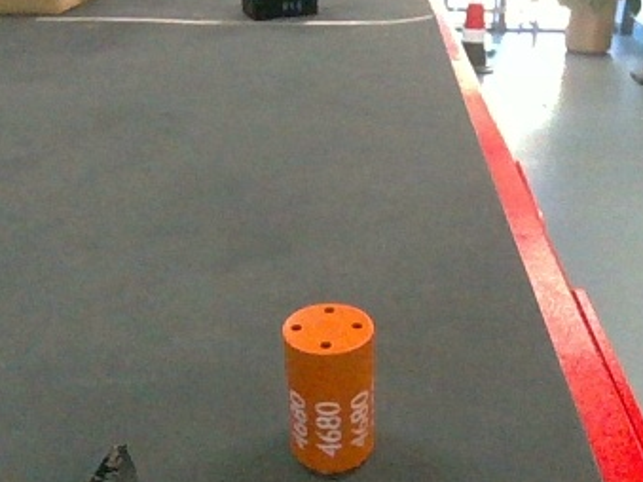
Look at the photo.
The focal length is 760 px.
**Looking at the image, is the orange cap seen at (329, 391) situated on the gripper's left or right? Answer in JSON.**
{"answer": "left"}

**Forward gap along the approach axis between gripper tips and the orange cap seen at (329, 391) in mm? Answer in JSON.**
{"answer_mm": 215}

